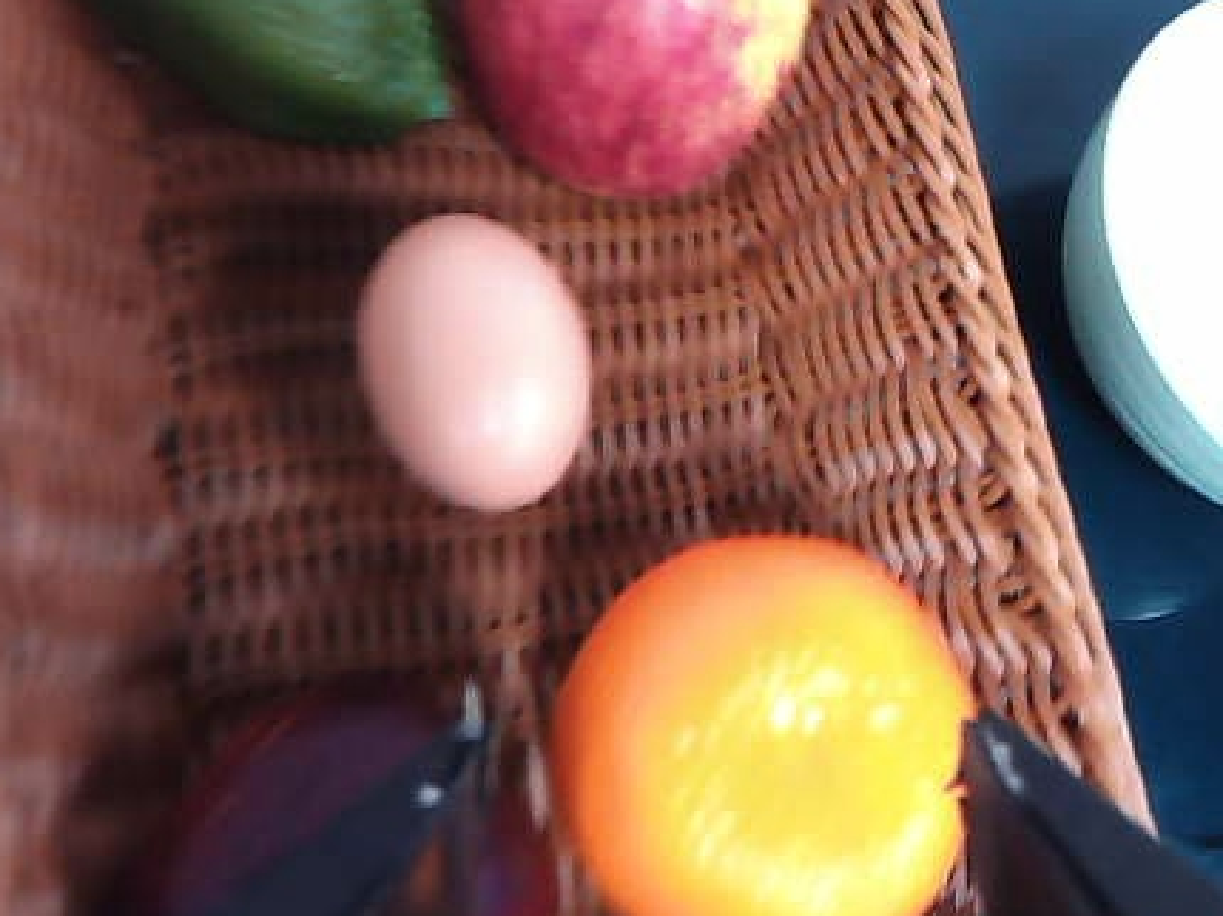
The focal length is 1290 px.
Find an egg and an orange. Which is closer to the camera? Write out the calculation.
Egg: pixel (473, 359), depth ≈ 24.0 cm
Orange: pixel (766, 704), depth ≈ 21.7 cm
Comparison: 21.7 < 24.0
Closer to the camera: orange
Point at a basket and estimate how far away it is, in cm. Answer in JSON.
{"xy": [166, 530], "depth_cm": 25.0}
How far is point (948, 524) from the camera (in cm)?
26.4
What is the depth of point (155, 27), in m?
0.247
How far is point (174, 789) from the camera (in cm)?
23.6
